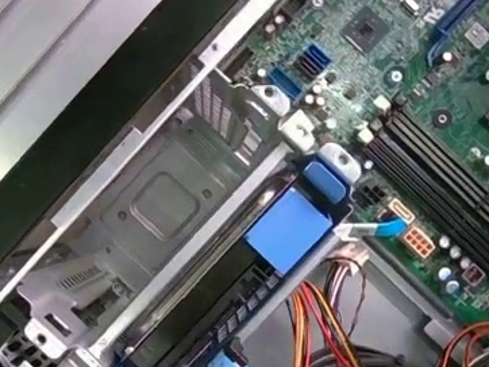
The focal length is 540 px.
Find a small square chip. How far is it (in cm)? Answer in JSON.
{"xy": [365, 29], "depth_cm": 32.9}
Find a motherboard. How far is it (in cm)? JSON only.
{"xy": [450, 45], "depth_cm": 33.1}
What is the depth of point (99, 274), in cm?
32.4
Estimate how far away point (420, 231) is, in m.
0.327
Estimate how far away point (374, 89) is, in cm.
33.4
